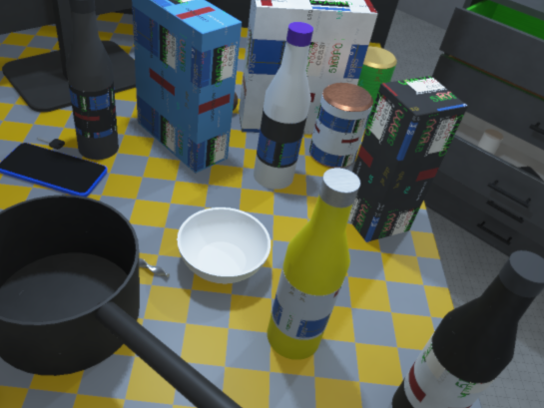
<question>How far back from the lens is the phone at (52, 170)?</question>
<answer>I'd estimate 71.7 cm.</answer>
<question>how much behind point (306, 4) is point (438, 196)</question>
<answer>About 110.0 cm.</answer>
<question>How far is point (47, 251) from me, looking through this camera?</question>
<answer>Around 60.6 cm.</answer>
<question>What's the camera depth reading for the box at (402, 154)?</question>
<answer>That's 61.2 cm.</answer>
